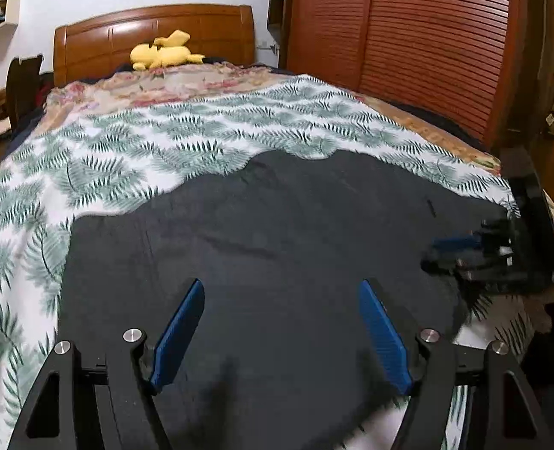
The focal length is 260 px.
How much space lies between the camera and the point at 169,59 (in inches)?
47.40

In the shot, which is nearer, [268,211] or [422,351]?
[422,351]

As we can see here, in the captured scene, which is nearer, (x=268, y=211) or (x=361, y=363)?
(x=361, y=363)

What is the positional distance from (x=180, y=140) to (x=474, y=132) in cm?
86.9

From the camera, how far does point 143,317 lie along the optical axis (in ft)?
0.63

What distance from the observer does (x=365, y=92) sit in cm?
101.4

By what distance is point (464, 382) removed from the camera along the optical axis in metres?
0.06

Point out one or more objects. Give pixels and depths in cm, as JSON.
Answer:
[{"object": "large dark grey garment", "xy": [287, 228], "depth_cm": 29.6}, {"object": "yellow plush toy", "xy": [165, 51], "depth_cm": 118.9}, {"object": "slatted wardrobe", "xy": [416, 36], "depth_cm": 69.3}]

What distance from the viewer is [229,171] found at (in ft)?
1.38

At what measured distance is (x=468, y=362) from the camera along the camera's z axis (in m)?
0.06

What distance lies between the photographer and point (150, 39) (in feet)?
3.92

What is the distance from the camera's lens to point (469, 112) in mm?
639

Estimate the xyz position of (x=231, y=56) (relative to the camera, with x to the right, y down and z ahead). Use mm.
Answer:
(-318, -1143, 1521)

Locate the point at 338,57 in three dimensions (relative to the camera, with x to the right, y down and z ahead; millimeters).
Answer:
(298, -819, 1078)

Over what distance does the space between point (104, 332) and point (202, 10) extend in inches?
74.25

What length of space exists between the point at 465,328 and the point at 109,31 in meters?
1.95

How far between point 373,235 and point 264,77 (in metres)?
1.14

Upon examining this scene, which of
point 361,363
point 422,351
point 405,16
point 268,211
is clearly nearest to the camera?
point 422,351
